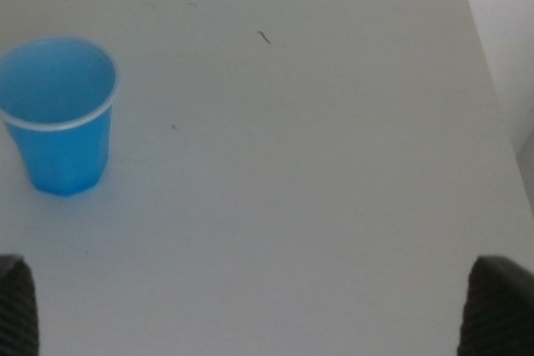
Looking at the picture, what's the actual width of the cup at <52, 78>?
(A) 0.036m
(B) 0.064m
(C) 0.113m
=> B
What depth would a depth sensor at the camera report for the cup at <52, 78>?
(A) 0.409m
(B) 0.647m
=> A
